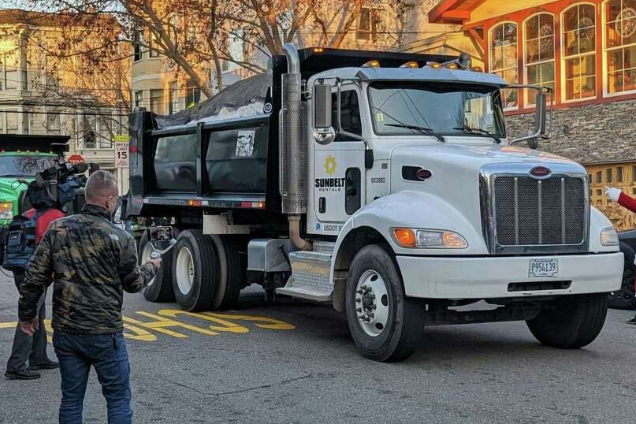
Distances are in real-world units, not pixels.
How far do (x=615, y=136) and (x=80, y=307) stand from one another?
58.3 feet

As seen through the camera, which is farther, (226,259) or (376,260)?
(226,259)

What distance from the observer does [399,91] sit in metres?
9.63

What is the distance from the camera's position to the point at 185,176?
1252 cm

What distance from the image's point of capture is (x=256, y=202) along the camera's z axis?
10.7m

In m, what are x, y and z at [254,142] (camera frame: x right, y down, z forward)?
(-0.73, -0.80, 10.79)

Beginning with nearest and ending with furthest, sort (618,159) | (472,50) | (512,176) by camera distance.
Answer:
(512,176)
(618,159)
(472,50)

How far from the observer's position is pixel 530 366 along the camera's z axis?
8.49 metres

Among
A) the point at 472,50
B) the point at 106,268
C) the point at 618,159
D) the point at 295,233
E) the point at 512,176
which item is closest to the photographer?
the point at 106,268

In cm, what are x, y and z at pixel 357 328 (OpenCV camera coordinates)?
(36, 107, 881)

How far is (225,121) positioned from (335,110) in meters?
2.23

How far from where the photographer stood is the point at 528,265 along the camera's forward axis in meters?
8.21

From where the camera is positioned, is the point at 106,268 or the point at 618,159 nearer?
the point at 106,268

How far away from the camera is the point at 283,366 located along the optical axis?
8408 millimetres

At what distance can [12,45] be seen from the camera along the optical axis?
2218 inches

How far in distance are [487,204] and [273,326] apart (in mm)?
3570

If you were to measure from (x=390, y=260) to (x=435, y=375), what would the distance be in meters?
1.07

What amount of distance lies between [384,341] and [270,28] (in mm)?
17312

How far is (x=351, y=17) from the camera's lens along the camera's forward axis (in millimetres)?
24201

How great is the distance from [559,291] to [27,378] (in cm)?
466

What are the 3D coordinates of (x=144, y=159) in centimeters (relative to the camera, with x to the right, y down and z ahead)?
(-250, -75, 1354)

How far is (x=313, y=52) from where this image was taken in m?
10.3

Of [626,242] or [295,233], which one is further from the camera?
[626,242]
